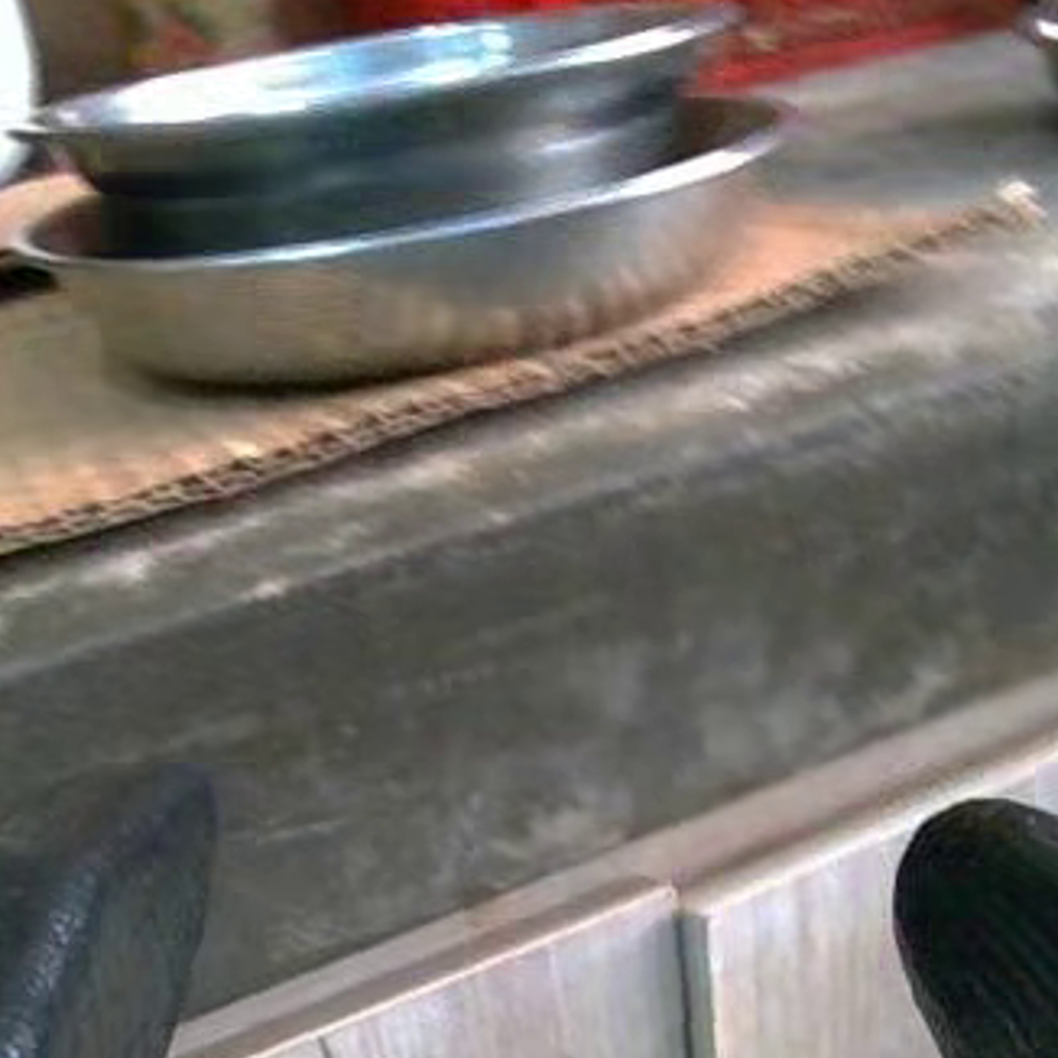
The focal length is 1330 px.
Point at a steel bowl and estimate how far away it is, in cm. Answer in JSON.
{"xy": [433, 296], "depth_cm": 23.2}
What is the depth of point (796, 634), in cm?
24.8
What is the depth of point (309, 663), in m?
0.210
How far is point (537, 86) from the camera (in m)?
0.232
